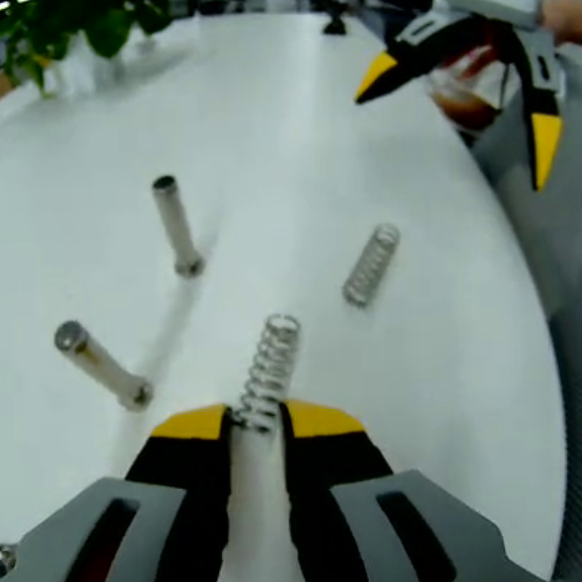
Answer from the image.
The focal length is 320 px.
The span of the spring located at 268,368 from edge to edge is 0.7 inches.
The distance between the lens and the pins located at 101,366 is 3.7 inches.
